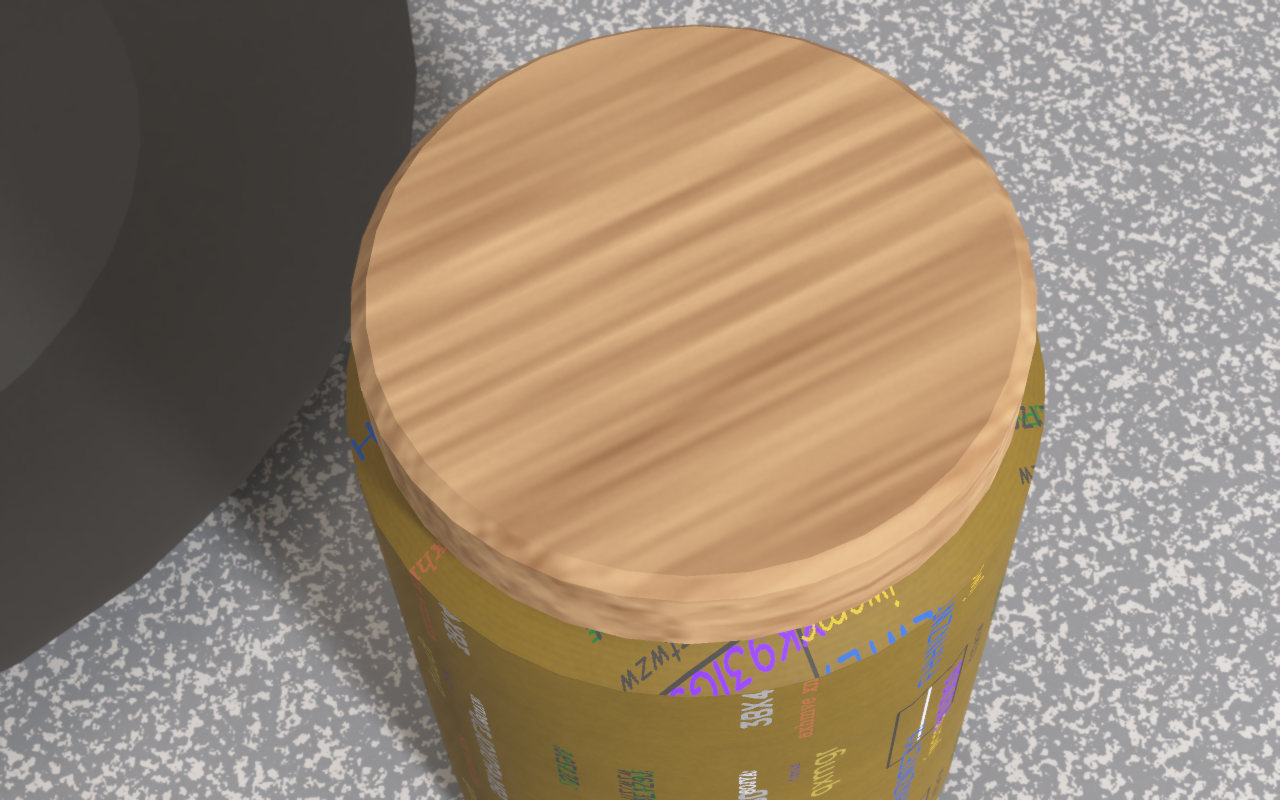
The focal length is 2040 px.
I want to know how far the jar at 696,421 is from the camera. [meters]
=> Maybe 0.222 m.
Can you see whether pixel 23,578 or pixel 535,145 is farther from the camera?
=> Pixel 23,578 is more distant.
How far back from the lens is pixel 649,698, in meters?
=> Depth: 0.229 m.
